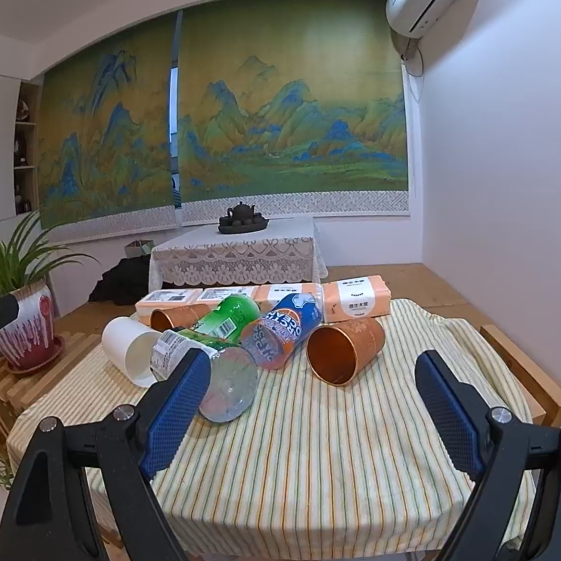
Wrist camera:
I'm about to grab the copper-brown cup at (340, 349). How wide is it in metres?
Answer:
0.066 metres
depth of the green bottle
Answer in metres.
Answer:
0.385 metres
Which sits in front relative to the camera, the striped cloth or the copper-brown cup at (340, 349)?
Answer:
the striped cloth
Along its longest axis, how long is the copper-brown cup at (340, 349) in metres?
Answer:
0.097 metres
